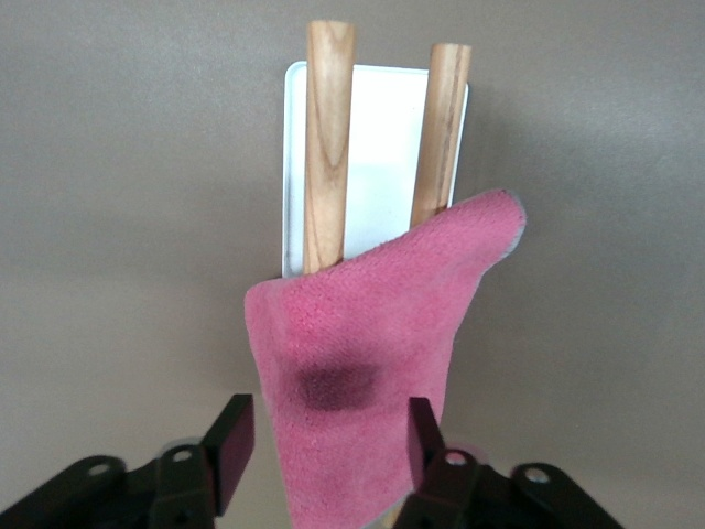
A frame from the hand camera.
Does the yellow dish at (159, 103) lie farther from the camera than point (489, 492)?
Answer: This image doesn't seem to have a yellow dish in it.
